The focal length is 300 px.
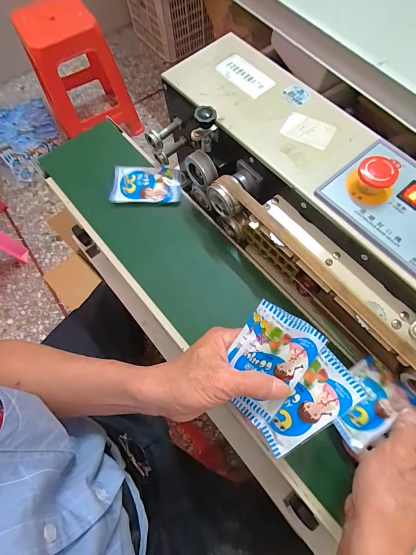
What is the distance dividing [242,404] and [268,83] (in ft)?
1.36

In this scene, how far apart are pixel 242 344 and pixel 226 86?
1.145 ft

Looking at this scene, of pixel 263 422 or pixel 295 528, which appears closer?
pixel 263 422

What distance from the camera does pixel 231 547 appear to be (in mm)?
448

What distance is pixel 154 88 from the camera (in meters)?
1.87

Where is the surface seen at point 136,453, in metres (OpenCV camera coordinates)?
(-0.102, 0.251, 0.428)

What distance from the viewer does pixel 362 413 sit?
31.9 cm

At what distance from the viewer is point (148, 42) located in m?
1.91

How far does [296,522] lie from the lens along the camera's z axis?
44.3cm

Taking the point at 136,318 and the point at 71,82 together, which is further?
the point at 71,82

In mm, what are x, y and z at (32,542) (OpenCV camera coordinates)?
(-107, 161, 183)

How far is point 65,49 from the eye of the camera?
1.25m

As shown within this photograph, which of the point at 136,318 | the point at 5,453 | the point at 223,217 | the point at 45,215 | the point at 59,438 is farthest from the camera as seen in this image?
the point at 45,215

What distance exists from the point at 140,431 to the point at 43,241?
1.25 metres

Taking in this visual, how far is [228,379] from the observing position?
0.28 m

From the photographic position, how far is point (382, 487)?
9.51 inches

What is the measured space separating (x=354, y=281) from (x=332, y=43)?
3.205 ft

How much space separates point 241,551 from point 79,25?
1.70 meters

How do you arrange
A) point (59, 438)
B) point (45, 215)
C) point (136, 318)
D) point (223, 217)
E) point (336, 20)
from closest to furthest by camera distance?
1. point (59, 438)
2. point (223, 217)
3. point (136, 318)
4. point (336, 20)
5. point (45, 215)

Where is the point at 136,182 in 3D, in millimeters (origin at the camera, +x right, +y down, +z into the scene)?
(-112, -148, 484)

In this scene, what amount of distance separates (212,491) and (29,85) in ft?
7.55

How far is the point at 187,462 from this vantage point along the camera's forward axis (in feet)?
1.70

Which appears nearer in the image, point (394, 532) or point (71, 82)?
point (394, 532)
